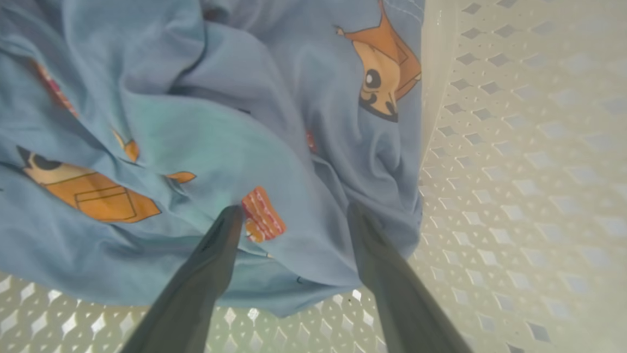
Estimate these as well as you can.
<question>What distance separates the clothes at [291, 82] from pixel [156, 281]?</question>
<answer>roughly 4.2 in</answer>
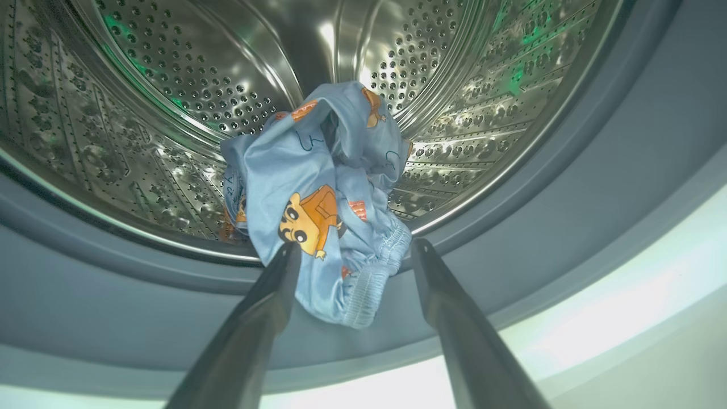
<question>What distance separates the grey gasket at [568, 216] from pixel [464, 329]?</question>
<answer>roughly 4.4 in</answer>
